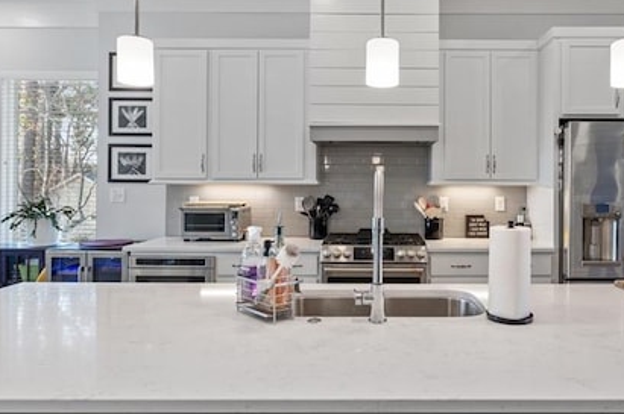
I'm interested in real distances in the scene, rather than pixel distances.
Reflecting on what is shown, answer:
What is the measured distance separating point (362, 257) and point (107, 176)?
2.25 m

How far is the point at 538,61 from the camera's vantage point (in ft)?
10.9

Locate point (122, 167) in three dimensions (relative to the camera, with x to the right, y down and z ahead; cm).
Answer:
(-150, -32, 416)

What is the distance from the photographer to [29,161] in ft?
15.2

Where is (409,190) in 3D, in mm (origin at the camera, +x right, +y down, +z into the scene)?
(787, -136, 3830)

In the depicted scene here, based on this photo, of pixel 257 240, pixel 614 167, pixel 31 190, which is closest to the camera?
pixel 257 240

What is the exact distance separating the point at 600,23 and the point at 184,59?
10.5ft

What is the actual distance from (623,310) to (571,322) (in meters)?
0.28

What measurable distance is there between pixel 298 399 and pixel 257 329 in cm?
52

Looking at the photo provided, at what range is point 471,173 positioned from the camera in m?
3.43

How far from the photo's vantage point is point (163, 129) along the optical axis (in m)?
3.70

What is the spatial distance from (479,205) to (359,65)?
1446 mm

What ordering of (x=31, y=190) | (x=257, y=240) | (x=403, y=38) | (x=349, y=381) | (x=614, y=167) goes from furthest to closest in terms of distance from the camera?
(x=31, y=190)
(x=403, y=38)
(x=614, y=167)
(x=257, y=240)
(x=349, y=381)

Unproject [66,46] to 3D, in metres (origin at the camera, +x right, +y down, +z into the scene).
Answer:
(-2.08, -1.39, 4.48)

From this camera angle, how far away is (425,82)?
3340 millimetres

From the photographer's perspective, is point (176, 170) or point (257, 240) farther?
point (176, 170)

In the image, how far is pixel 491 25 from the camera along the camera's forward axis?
3704 millimetres

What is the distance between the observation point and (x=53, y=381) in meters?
1.14

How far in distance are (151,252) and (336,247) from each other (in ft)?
4.07

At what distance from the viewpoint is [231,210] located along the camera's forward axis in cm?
366

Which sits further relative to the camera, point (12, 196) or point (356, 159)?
point (12, 196)

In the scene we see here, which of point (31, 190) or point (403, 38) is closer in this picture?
point (403, 38)

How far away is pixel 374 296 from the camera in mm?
1552
